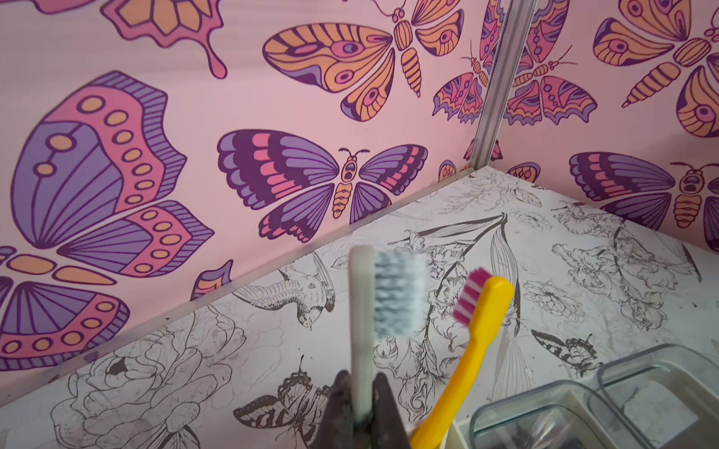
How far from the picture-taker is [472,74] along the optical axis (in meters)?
0.554

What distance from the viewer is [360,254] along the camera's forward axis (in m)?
0.072

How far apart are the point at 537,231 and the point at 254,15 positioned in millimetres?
469

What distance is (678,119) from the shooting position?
44.3 centimetres

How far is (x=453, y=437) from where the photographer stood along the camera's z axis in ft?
0.418

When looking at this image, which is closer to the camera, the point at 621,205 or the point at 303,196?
the point at 303,196

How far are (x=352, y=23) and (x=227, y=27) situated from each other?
14.9cm

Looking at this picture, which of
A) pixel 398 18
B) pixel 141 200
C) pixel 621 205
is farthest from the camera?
pixel 621 205

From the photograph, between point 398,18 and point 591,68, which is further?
point 591,68

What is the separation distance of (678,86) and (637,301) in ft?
1.076

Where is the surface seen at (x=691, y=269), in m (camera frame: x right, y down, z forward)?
(0.466, 0.059, 0.403)

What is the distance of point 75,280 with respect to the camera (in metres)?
0.260

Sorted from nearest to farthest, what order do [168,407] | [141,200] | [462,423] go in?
1. [462,423]
2. [168,407]
3. [141,200]

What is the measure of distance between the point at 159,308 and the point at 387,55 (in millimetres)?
404

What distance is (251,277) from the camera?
366 millimetres

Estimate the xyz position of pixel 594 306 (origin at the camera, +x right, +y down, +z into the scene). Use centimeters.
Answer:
(27.9, 9.1, 34.2)

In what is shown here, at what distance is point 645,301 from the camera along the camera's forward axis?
35.1cm

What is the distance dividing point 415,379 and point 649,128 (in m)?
0.550

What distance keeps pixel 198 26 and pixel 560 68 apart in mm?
594

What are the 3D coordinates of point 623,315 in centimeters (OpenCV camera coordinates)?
(30.5, 9.8, 33.1)

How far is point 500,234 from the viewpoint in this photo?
451 millimetres

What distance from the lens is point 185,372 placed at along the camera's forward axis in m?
0.257
